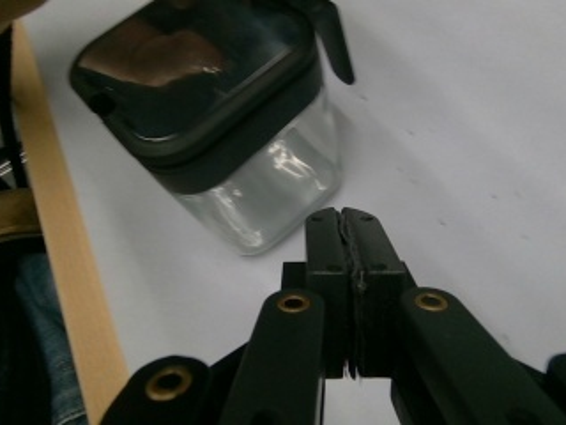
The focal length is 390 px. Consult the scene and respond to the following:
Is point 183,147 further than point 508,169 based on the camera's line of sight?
No

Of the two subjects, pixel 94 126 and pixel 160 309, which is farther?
pixel 94 126

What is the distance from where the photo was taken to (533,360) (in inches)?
5.56

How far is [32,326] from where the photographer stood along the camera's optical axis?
10.85 inches

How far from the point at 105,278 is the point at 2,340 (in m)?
0.11

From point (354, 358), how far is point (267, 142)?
0.256 feet

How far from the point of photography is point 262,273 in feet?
0.61

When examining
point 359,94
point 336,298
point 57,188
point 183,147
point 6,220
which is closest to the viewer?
point 336,298

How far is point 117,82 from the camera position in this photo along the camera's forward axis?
0.13 metres

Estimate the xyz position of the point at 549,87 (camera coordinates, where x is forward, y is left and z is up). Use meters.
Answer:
(0.188, -0.136, 0.064)

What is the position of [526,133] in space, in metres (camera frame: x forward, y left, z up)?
(0.181, -0.119, 0.039)

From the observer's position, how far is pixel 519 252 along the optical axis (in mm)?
159

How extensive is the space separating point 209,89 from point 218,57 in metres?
0.01

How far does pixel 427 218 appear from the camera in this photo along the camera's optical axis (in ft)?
0.58

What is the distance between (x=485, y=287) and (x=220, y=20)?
147 millimetres

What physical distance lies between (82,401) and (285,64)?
0.24 meters

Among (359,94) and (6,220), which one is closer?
(359,94)

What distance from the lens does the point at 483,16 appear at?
219 millimetres

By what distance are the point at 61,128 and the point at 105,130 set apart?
36mm

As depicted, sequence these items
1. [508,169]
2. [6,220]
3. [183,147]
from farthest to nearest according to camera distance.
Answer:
[6,220], [508,169], [183,147]

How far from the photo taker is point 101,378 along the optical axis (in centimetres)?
19.0

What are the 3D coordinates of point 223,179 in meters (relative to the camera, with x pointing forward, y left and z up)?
(0.133, 0.020, 0.011)

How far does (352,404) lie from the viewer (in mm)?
152
